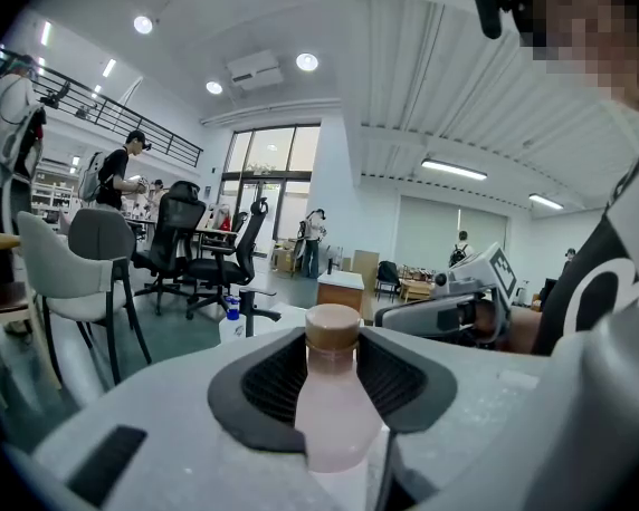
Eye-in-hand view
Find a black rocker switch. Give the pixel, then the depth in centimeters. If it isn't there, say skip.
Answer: skip
